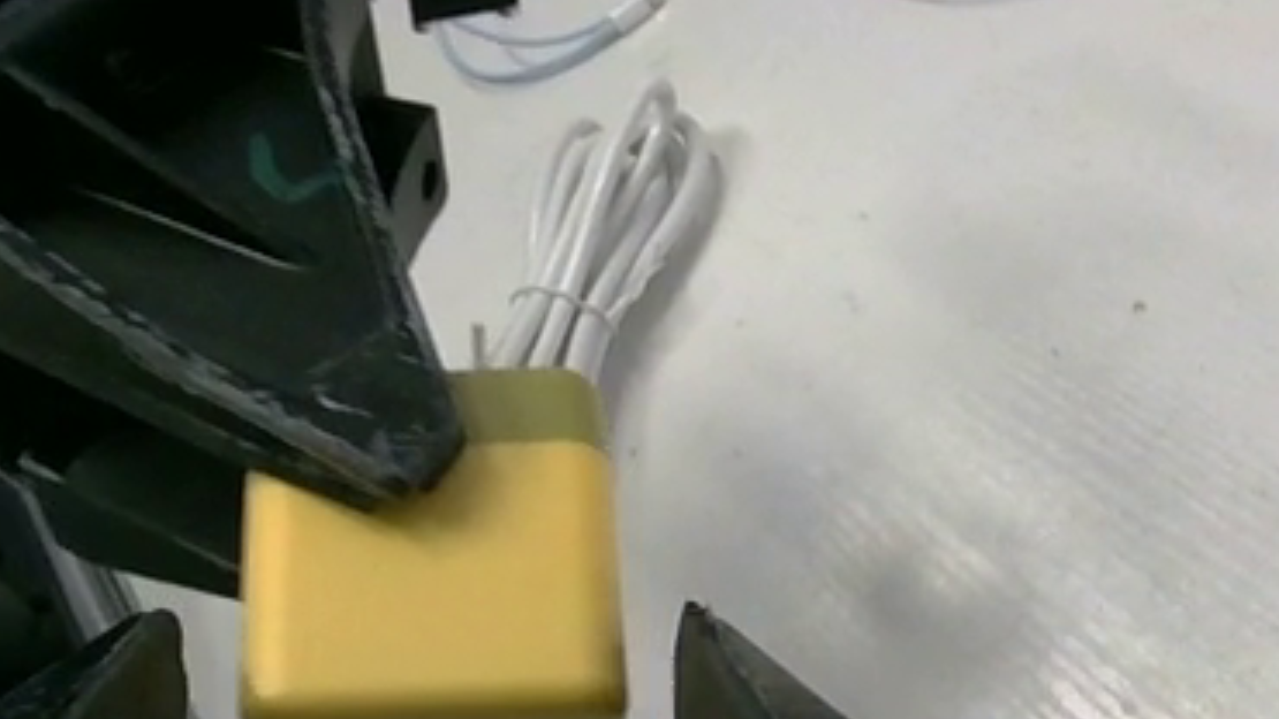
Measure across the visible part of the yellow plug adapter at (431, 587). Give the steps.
Physical size ~ 3.9 cm
Edges: (244, 596), (617, 579)
Apparent size = sqrt((617 - 244)**2 + (596 - 579)**2) = 373 px
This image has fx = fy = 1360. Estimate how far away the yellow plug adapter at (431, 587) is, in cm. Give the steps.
Depth = focal length * physical size / apparent size = 1360 * 3.9 / 373 = 14.2 cm
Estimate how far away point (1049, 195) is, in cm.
37.7
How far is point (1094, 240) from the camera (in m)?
0.36
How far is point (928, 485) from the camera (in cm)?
35.4
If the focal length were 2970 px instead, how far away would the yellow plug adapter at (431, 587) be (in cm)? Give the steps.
Depth = focal length * physical size / apparent size = 2970 * 3.9 / 373 = 31.1 cm
